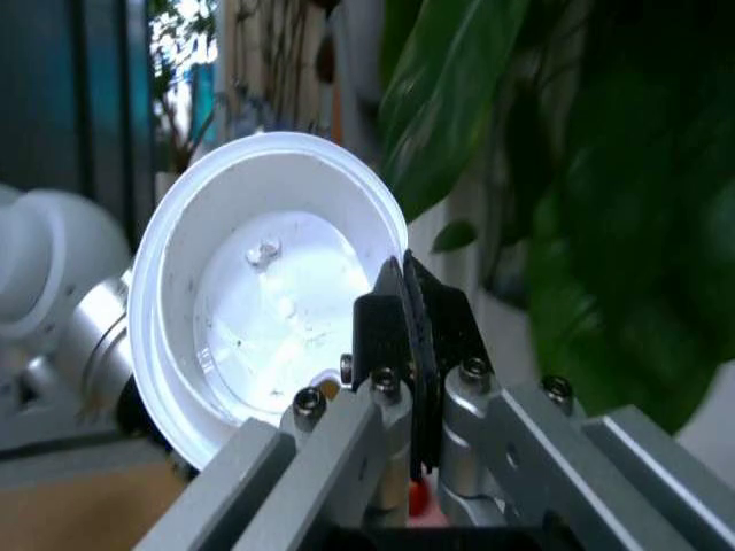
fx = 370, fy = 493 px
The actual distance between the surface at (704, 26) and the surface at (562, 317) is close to 19 centimetres.
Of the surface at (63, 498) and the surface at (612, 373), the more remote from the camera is the surface at (63, 498).
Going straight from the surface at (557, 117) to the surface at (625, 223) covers 10 centimetres.
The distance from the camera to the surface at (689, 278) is 25 centimetres.
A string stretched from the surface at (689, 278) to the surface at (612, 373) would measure 8 centimetres.
